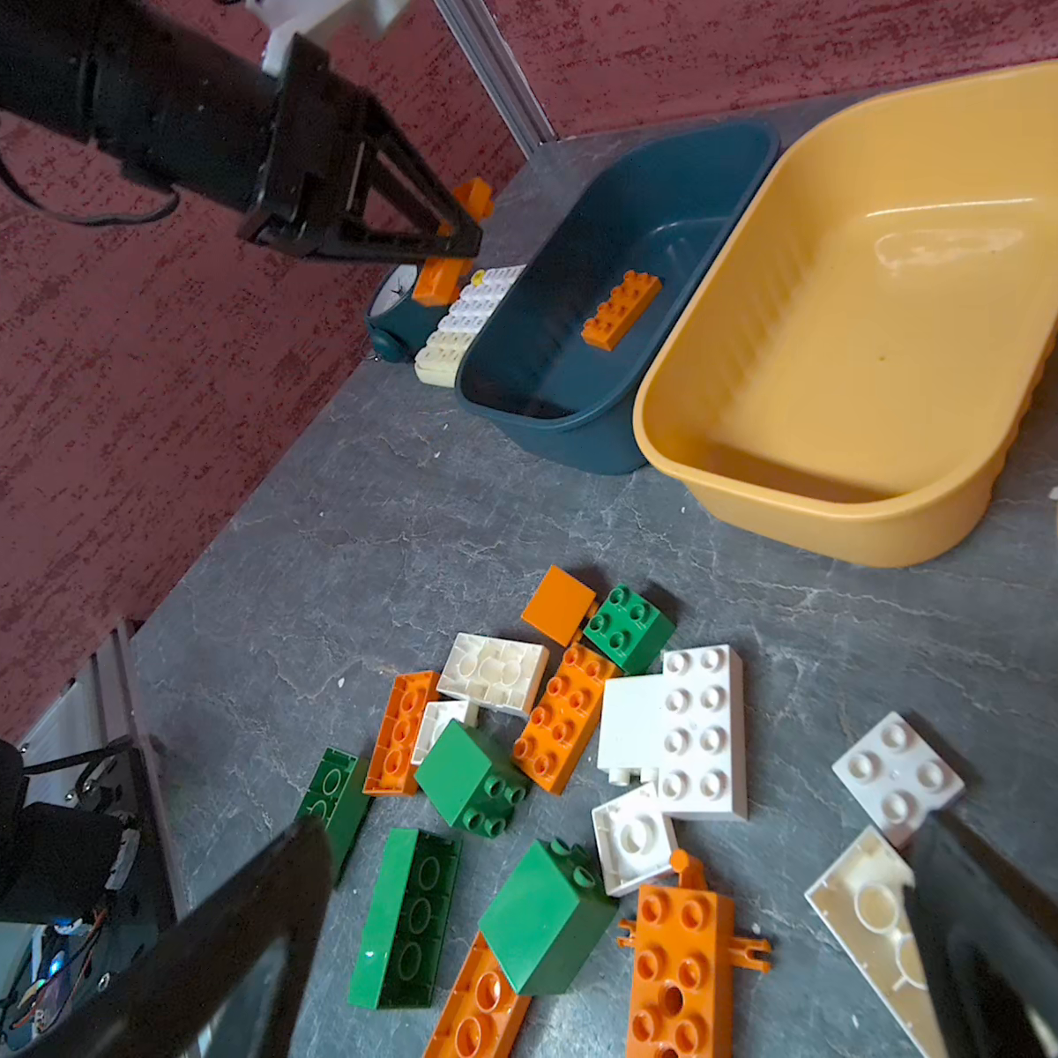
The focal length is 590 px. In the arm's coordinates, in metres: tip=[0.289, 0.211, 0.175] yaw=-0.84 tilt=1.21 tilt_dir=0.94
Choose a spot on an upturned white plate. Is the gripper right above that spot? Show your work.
Upturned white plate: pixel (860, 906)
Spot straight below the gripper: (839, 961)
Gap right in the picture ≈ 0.014 m
Gap up in the picture ≈ 0.011 m
Picture right, in the arm's axes = (cos(yaw), sin(yaw)) = (cos(-0.84), sin(-0.84)) = (0.667, -0.745)
Picture up, in the arm's axes = (-sin(yaw), cos(yaw)) = (0.745, 0.667)
Move = gap right · picture right + gap up · picture up = 0.014 · (0.667, -0.745) + 0.011 · (0.745, 0.667) = (0.018, -0.003) m
New position = tip + move = (0.289, 0.211) + (0.018, -0.003) = (0.307, 0.208) m
Length of the move = √(0.018² + (-0.003)²) = 0.018 m
Lined up (within 0.02 m)? 0.018 < 0.02, so yes
